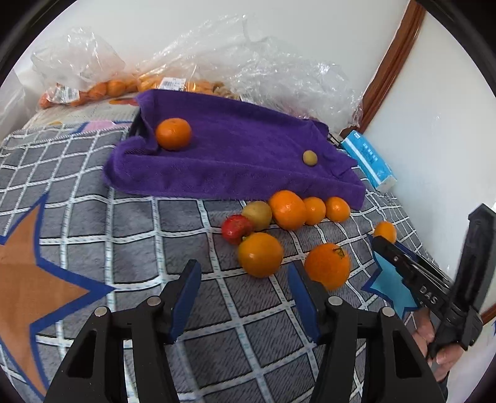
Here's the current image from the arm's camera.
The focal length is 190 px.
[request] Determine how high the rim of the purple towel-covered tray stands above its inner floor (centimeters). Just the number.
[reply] 3
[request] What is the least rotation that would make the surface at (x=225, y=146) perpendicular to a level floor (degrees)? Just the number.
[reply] 88
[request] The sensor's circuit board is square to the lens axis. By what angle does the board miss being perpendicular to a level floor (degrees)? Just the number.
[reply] 40
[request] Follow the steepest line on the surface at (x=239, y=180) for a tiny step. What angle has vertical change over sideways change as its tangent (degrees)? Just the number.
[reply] 72
